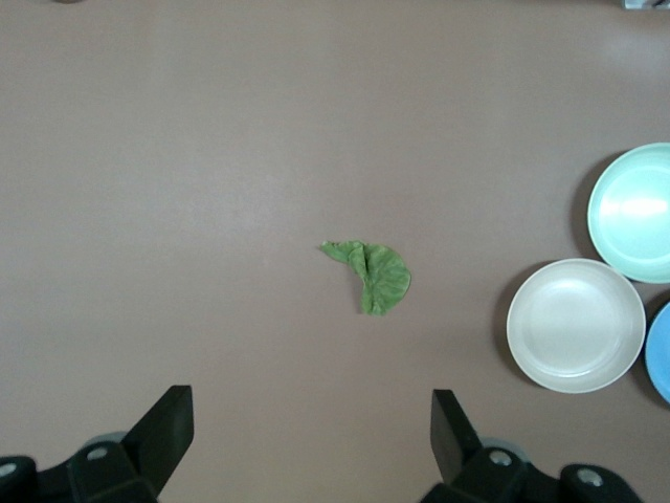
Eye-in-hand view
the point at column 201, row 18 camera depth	63 centimeters
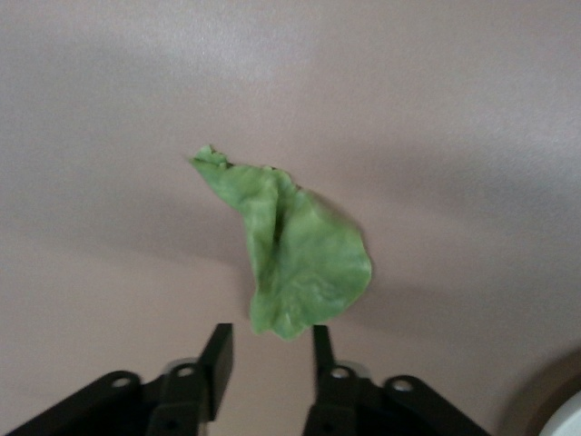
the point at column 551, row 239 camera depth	22 centimeters
